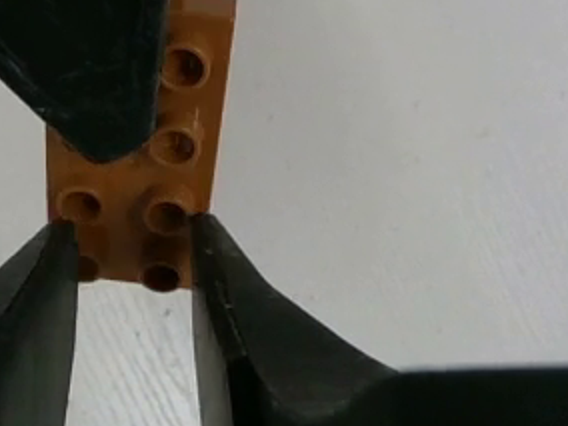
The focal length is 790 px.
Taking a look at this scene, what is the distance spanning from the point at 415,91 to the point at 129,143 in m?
0.279

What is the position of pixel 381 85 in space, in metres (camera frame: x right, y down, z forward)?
(0.045, -0.061, 0.382)

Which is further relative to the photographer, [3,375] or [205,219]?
[205,219]

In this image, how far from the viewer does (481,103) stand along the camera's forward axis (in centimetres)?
40.1

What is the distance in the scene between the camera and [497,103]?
0.405 m

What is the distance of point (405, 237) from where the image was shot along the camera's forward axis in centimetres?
37.5

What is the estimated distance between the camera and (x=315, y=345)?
89 mm

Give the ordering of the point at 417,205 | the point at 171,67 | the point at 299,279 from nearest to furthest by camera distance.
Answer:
the point at 171,67
the point at 299,279
the point at 417,205

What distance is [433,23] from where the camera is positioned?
0.398 meters

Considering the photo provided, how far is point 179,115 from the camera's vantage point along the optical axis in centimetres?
13.9

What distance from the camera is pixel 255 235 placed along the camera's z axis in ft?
1.141

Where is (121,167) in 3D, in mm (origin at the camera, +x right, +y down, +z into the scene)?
(-29, -8, 141)

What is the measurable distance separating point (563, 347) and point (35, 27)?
34.1cm

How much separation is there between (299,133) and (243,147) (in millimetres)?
28

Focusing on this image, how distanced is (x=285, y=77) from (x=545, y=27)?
150mm

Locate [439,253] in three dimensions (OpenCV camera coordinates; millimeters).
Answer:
(69, 17, 380)

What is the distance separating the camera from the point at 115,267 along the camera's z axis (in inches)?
5.95

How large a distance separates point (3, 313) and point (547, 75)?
14.72 inches

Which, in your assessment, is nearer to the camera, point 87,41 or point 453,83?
point 87,41

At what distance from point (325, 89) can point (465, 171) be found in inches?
3.09

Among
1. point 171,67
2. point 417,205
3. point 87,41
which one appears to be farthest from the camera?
point 417,205

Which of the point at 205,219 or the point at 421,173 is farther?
the point at 421,173

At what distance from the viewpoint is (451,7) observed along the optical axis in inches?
15.89
